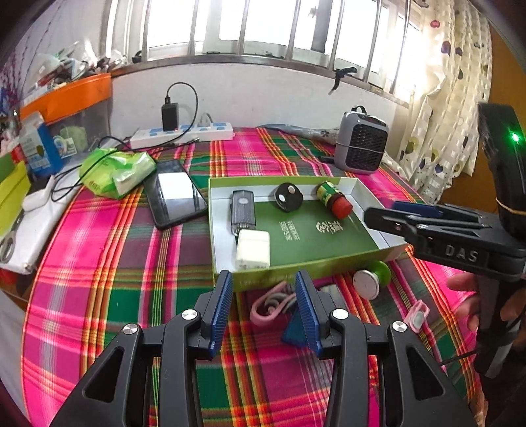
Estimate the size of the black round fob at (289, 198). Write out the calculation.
Actual size: about 4.0 cm
Edges: (279, 185), (297, 209)
Apparent size = sqrt((297 - 279)^2 + (209 - 185)^2) = 30 px
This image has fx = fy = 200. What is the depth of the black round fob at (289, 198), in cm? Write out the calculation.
Distance from the camera = focal length * actual size / apparent size = 200 * 4.0 / 30 = 26.7 cm
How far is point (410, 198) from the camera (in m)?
0.37
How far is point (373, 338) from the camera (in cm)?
6.4
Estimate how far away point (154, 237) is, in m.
0.21
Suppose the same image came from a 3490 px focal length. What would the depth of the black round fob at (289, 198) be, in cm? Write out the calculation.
Distance from the camera = focal length * actual size / apparent size = 3490 * 4.0 / 30 = 465.3 cm
